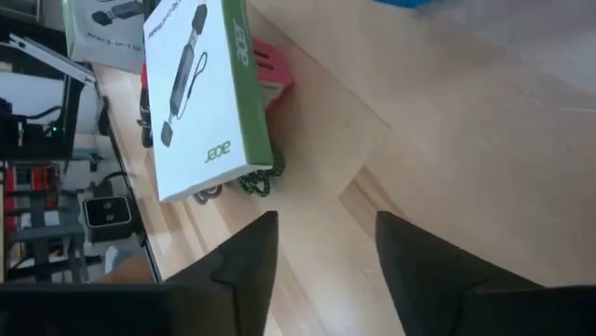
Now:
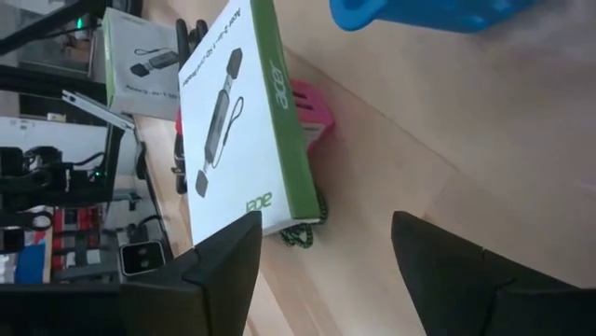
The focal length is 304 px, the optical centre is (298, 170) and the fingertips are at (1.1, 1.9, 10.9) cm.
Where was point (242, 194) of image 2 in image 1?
[204, 143]
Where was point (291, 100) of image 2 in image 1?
[251, 58]
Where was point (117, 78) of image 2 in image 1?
[78, 25]
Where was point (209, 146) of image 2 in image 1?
[174, 99]
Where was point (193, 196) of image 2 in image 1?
[158, 147]
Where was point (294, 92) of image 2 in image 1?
[257, 52]
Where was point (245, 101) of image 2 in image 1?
[208, 56]
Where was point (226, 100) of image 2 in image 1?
[191, 55]
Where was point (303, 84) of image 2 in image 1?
[266, 44]
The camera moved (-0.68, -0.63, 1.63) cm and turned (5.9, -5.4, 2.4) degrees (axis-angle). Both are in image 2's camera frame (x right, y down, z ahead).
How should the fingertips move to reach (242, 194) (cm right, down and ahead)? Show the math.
In image 1: (204, 143)
Lens distortion: small
With the camera's turn undone = (204, 143) rotated by (-5.9, 5.4, -2.4) degrees = (234, 178)
Disparity in y = 178 − 194 = -16 px
Pixels from centre = 178 − 170 = 8 px
Depth = (focal length × move down − pixels from centre × move ahead) ÷ disparity = (304 × (-0.63) − 8 × 1.63) ÷ (-16) = (-191.52 − 13.04) ÷ (-16) = -204.56 ÷ (-16) = 12.8 cm
Right of the camera = (x − centre x) × depth ÷ focal length = (242 − 298) × 12.8 ÷ 304 = -2.4 cm
Down from the camera = (y − centre y) × depth ÷ focal length = (194 − 170) × 12.8 ÷ 304 = 1.0 cm
From the fingertips = (right, down, depth) − fingertips = (-2.4, 1.0, 12.8) − (1.1, 1.9, 10.9) = (-3.5, -0.9, 1.9) cm
Between the fingers? no
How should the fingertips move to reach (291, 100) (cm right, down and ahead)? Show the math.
In image 1: (251, 58)
Lens distortion: small
With the camera's turn undone = (251, 58) rotated by (-5.9, 5.4, -2.4) degrees = (277, 95)
Disparity in x = 277 − 291 = -14 px
Pixels from centre = 277 − 298 = -21 px
Depth = (focal length × move right − pixels from centre × move ahead) ÷ disparity = (304 × (-0.68) − (-21) × 1.63) ÷ (-14) = (-206.72 − (-34.23)) ÷ (-14) = -172.49 ÷ (-14) = 12.3 cm
Right of the camera = (x − centre x) × depth ÷ focal length = (291 − 298) × 12.3 ÷ 304 = -0.3 cm
Down from the camera = (y − centre y) × depth ÷ focal length = (100 − 170) × 12.3 ÷ 304 = -2.8 cm
From the fingertips = (right, down, depth) − fingertips = (-0.3, -2.8, 12.3) − (1.1, 1.9, 10.9) = (-1.4, -4.7, 1.4) cm
Between the fingers? no
